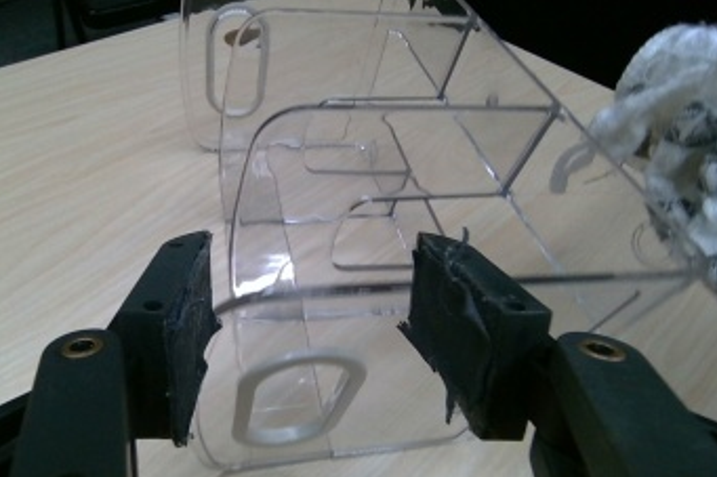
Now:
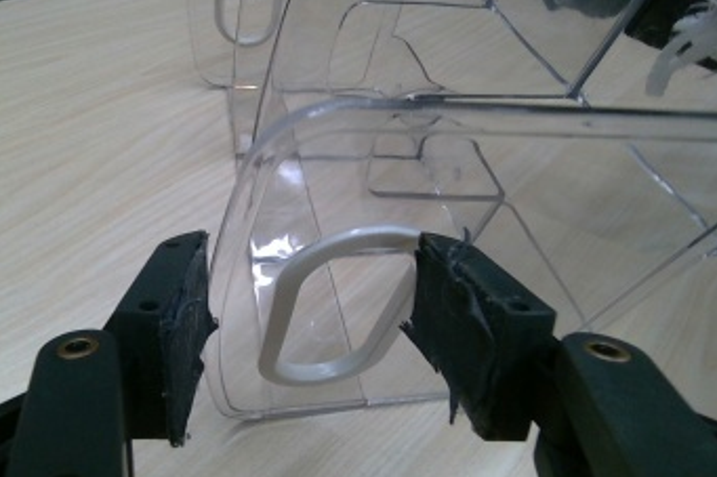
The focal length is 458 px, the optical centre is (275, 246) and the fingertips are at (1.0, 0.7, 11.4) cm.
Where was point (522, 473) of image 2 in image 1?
out of view
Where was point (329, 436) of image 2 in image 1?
out of view
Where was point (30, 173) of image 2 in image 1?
[50, 228]
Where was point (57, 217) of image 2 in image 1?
[71, 270]
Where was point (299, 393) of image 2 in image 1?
[272, 450]
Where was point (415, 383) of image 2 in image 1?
[375, 437]
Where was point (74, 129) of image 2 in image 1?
[88, 186]
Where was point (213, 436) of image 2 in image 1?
out of view
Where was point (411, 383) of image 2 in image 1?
[371, 437]
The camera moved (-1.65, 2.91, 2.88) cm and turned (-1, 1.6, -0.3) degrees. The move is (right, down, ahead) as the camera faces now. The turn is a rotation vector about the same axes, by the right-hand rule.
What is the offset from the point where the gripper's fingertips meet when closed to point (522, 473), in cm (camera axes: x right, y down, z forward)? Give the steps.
Same point in image 1: out of view, so can't triangulate
Depth ≈ 17.8 cm
Right of the camera ≈ 9.7 cm
Down from the camera ≈ 9.0 cm
From the fingertips = (right, down, depth) − fingertips = (9.7, 9.0, 17.8) − (1.0, 0.7, 11.4) = (8.7, 8.3, 6.4) cm
If I closed now, would that point be between the fingertips? no
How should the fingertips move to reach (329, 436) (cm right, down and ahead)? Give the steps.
Same point in image 1: out of view, so can't triangulate
Depth ≈ 18.3 cm
Right of the camera = (x − centre x) × depth ÷ focal length = (329 − 275) × 18.3 ÷ 458 = 2.2 cm
Down from the camera = (y − centre y) × depth ÷ focal length = (436 − 246) × 18.3 ÷ 458 = 7.6 cm
From the fingertips = (right, down, depth) − fingertips = (2.2, 7.6, 18.3) − (1.0, 0.7, 11.4) = (1.2, 6.9, 6.9) cm
If I closed now, would that point be between the fingertips? no
